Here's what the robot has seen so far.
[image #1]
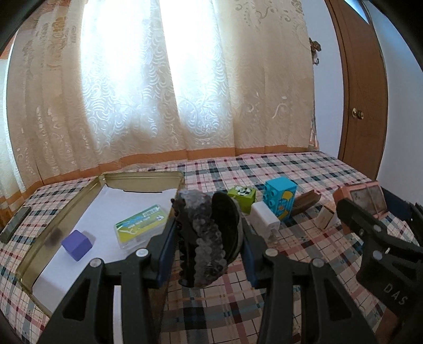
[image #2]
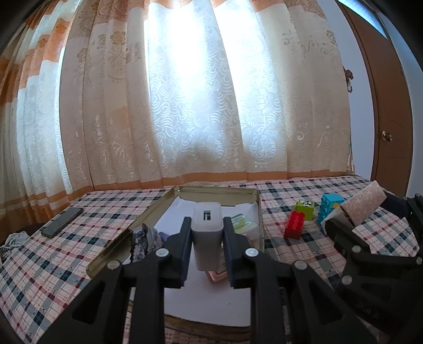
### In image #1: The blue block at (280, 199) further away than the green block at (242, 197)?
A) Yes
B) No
B

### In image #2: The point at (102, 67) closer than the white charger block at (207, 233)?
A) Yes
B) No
B

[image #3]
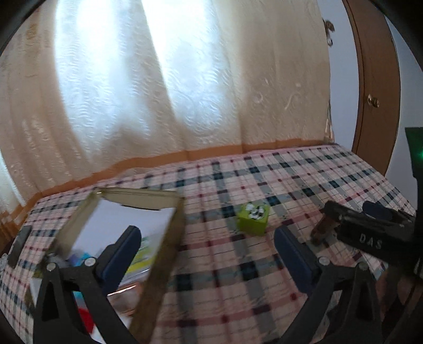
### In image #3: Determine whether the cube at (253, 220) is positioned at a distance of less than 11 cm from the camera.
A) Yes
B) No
B

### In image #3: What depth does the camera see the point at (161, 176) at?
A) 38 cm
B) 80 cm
A

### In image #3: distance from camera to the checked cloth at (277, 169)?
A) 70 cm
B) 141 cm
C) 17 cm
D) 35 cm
D

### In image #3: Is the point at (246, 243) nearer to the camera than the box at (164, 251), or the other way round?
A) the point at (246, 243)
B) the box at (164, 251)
B

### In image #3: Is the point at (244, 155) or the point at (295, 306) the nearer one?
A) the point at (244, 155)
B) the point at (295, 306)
B

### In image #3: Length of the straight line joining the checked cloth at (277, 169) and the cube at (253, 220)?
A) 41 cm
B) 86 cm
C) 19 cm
C

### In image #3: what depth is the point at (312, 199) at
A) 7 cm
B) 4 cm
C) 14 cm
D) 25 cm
D

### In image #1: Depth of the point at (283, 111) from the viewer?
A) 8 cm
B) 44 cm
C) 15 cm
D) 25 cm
B

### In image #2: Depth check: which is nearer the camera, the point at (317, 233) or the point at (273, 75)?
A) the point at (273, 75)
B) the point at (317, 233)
B

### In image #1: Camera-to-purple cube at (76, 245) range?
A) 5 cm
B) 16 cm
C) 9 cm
B

